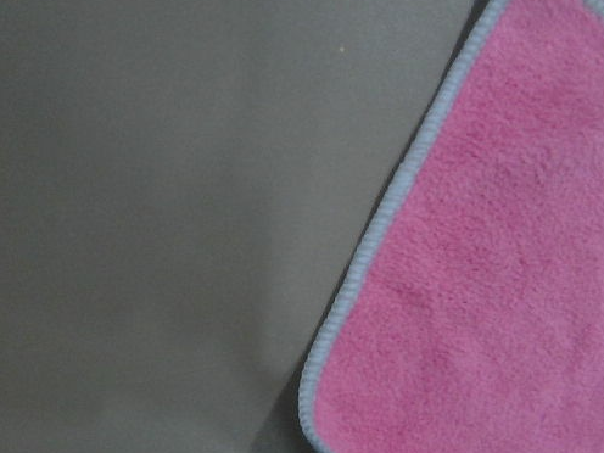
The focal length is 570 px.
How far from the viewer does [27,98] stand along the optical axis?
157 millimetres

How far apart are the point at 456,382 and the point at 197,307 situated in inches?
3.76

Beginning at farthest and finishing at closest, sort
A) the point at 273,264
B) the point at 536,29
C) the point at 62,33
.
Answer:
the point at 536,29 > the point at 273,264 > the point at 62,33

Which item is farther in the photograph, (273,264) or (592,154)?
(592,154)

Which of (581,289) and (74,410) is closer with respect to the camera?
(74,410)

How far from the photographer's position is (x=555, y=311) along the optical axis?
21.2cm

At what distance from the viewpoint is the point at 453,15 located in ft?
0.639

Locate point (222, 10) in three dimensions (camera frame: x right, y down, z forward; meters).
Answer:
(-0.024, -0.066, 0.172)

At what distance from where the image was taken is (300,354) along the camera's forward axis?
186mm

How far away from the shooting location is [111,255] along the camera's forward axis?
167 mm

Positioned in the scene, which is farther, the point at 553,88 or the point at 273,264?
the point at 553,88

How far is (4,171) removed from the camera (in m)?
0.157

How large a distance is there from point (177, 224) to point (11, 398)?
68 mm

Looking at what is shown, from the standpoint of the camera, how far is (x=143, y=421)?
17.3cm

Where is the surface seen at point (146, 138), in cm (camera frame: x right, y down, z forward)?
(-4.6, -2.6, 16.7)

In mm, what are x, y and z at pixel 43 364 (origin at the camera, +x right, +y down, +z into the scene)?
(-74, 40, 163)

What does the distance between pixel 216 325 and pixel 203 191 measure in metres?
0.042

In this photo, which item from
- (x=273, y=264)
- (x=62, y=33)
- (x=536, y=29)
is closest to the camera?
(x=62, y=33)

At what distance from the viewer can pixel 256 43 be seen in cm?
17.5

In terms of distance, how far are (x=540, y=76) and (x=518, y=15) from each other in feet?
0.076

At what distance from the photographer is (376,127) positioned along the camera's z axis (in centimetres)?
18.9

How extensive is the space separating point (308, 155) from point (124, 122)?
57 mm
